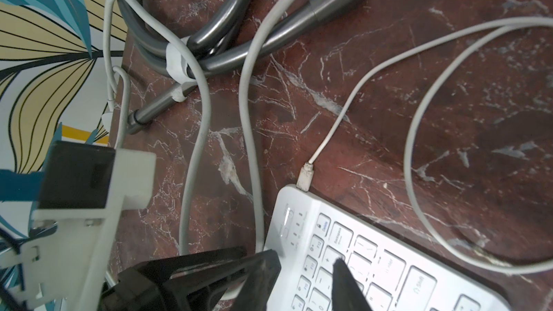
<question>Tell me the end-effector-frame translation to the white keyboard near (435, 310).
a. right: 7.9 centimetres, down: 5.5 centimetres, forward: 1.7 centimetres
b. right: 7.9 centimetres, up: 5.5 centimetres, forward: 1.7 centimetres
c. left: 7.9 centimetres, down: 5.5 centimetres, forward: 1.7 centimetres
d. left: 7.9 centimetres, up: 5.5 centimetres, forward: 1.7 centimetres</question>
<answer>a</answer>
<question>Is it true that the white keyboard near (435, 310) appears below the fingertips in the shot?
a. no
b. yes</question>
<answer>b</answer>
